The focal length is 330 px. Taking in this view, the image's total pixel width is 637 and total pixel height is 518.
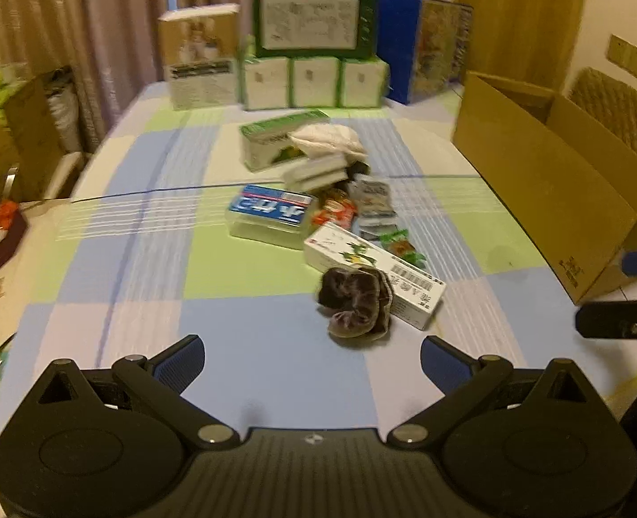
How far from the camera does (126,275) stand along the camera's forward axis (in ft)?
0.968

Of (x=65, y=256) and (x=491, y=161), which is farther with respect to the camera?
(x=491, y=161)

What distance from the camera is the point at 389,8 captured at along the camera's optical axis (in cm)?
47.4

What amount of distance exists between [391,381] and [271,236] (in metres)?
0.177

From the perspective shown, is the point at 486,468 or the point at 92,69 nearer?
the point at 486,468

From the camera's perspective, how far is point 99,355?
23.5 cm

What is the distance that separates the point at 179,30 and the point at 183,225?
14.15 inches

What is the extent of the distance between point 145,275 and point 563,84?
1.255 m

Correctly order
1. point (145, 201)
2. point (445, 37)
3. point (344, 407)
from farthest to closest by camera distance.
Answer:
point (445, 37) → point (145, 201) → point (344, 407)

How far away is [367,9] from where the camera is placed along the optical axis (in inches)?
16.69

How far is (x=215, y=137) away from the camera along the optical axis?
0.474 m

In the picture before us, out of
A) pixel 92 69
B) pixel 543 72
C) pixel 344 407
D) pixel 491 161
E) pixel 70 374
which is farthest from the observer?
pixel 92 69

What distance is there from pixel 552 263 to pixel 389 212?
20.7cm

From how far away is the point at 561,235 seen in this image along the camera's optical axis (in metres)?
0.299

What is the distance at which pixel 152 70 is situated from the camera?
1.208 metres

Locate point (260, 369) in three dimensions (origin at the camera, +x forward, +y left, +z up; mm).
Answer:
(242, 44, -84)

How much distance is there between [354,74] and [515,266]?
1.327 ft

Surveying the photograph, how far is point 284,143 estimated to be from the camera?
15.91 inches

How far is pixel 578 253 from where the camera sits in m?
0.276

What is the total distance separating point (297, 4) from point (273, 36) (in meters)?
0.068

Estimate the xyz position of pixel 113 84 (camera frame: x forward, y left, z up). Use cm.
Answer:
(119.1, 95.8, 81.6)

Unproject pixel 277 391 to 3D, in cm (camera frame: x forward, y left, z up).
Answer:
(23.1, 3.0, -9.7)

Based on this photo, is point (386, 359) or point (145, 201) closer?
point (386, 359)
